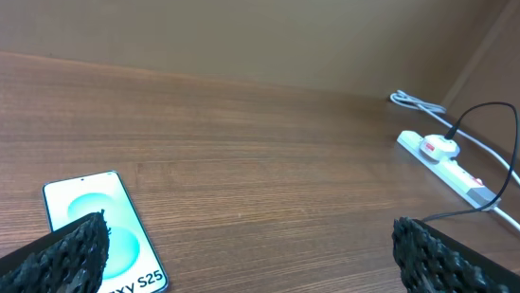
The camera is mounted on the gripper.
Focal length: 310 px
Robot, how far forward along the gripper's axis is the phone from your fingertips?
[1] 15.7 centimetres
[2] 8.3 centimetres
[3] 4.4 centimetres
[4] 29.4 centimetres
1
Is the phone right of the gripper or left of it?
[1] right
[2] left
2
